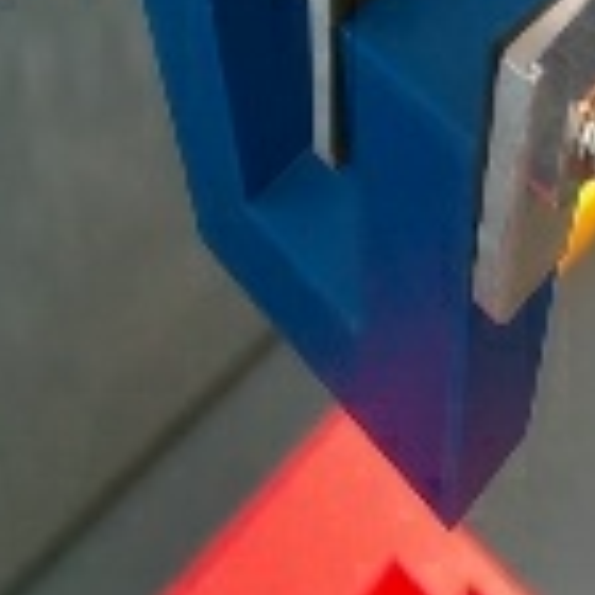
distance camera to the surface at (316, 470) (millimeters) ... 404
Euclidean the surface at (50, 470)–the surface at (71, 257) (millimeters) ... 85
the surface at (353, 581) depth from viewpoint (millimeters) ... 371
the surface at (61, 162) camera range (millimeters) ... 460
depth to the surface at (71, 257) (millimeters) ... 460
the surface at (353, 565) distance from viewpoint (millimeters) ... 375
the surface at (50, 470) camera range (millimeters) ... 450
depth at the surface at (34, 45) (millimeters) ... 457
